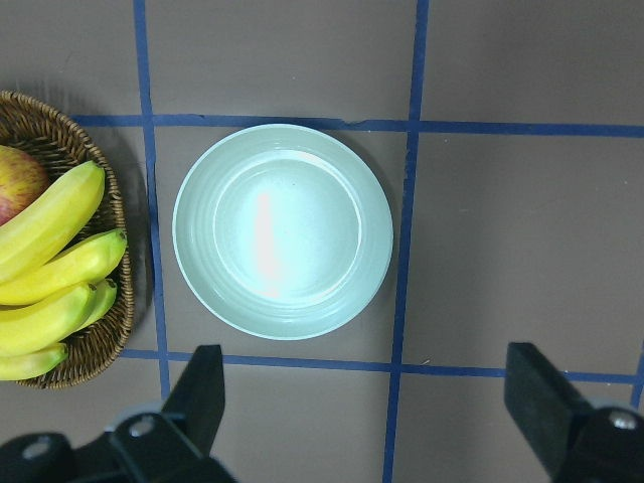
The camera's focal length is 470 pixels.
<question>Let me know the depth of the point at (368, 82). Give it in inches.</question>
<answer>about 16.0 inches</answer>
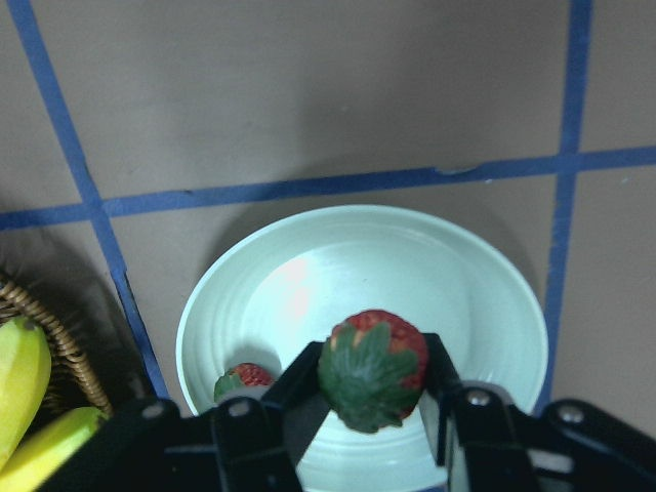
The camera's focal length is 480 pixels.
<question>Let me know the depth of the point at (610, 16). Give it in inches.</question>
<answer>about 8.0 inches</answer>
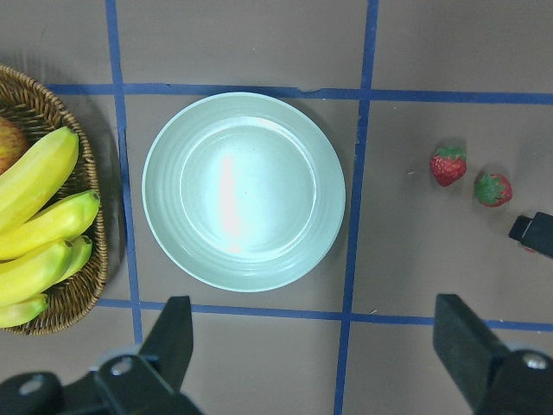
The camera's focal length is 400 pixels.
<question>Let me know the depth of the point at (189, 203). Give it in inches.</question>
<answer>about 16.2 inches</answer>
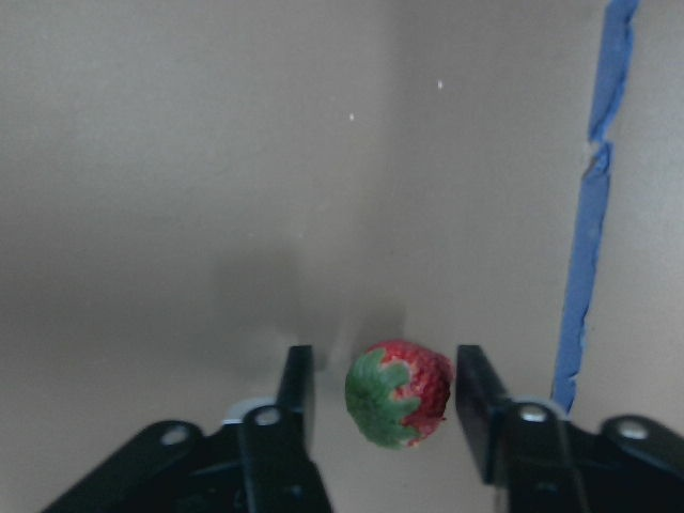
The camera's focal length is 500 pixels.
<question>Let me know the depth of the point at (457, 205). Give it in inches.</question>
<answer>about 5.8 inches</answer>
